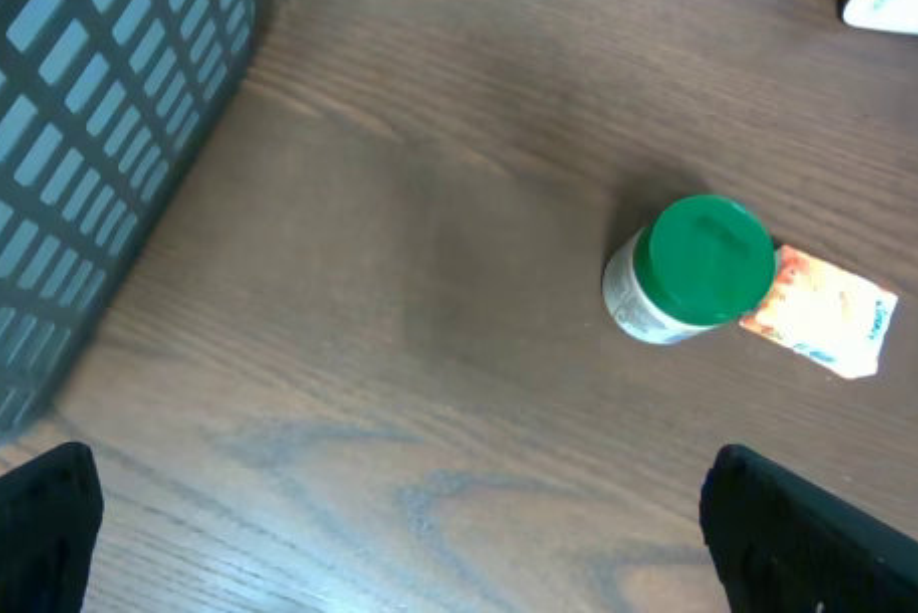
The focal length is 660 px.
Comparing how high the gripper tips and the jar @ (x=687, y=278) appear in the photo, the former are lower.
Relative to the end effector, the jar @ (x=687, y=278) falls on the right.
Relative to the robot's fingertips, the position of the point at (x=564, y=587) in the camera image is lower.
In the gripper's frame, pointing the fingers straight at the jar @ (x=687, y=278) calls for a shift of 14.8 cm to the right and 8.5 cm down.
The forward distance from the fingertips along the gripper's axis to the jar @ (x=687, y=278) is 22.0 cm.
